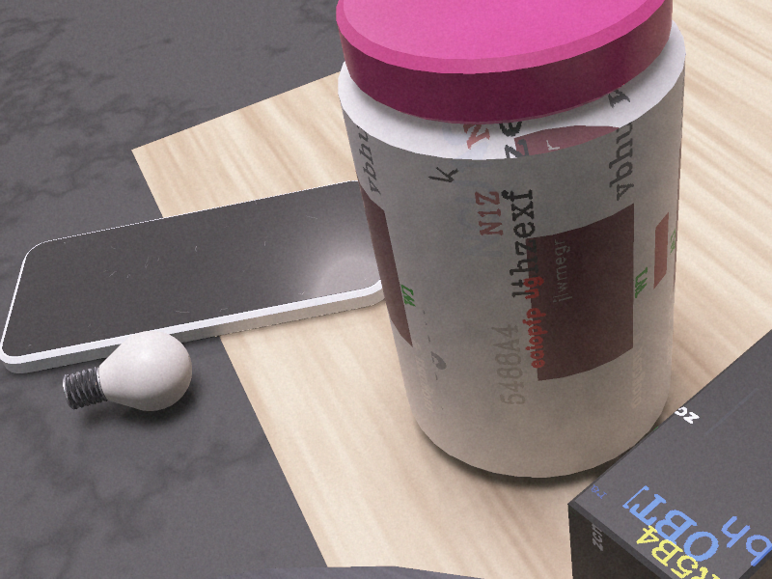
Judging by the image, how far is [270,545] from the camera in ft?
0.895

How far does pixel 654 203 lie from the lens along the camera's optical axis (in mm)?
218

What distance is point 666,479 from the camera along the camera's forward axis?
0.531 feet

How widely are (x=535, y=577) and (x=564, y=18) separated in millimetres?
141

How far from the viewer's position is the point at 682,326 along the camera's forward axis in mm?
307

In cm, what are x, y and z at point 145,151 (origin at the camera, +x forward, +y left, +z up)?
(43.8, 10.9, 6.2)

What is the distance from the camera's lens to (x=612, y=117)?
19.7 centimetres

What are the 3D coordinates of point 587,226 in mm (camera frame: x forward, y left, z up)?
(210, -43, 14)

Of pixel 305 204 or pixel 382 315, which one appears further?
pixel 305 204

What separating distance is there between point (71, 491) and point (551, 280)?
0.170m

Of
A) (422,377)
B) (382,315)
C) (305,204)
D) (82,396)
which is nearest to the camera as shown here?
(422,377)

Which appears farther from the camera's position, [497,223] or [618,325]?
[618,325]

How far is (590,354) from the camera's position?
236 mm

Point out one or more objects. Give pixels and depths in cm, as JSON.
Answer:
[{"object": "bulb", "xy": [135, 374], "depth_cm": 30.1}]

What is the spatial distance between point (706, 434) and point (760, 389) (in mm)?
14

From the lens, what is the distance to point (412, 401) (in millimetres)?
283

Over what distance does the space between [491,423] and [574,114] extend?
93mm

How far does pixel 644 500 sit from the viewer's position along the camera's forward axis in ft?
0.523
